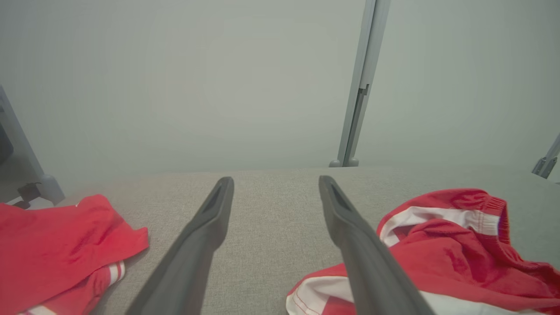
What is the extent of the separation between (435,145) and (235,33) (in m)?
0.82

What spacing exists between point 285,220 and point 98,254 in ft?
0.74

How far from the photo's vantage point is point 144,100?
591mm

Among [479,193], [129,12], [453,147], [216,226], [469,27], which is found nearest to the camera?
[216,226]

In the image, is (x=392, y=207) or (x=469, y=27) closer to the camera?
(x=392, y=207)

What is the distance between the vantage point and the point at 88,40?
50.0 centimetres

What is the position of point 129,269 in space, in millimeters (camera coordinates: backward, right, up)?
(-236, -172, -116)

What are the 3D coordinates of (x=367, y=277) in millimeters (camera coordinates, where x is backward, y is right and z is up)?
(-62, 25, -32)

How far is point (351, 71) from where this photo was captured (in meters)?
0.65

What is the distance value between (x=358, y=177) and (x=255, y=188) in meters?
0.21

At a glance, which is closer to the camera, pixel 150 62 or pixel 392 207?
pixel 392 207

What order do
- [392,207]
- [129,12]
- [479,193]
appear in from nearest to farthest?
[479,193], [392,207], [129,12]

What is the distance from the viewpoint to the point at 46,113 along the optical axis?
558 millimetres

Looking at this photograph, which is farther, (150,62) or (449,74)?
(449,74)

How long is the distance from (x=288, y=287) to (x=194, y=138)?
56.7cm

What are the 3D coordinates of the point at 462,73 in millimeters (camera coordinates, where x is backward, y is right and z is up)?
(-699, 610, 318)

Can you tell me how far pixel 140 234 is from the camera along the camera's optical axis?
260 mm

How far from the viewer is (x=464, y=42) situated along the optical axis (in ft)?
2.13

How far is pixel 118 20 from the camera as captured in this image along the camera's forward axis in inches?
19.42

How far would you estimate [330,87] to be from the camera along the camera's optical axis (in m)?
0.67

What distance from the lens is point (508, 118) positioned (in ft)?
2.64

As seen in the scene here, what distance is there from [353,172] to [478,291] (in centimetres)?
29.7

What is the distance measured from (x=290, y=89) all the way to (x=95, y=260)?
1.936ft
